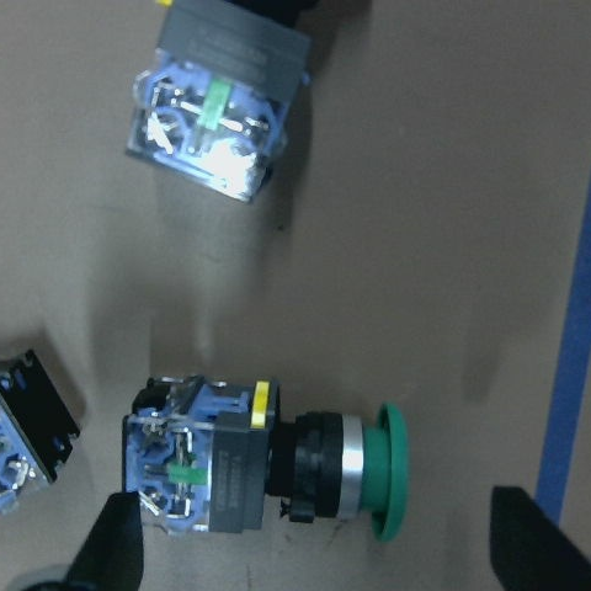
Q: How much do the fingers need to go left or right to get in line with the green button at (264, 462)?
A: Left: 1.3 cm
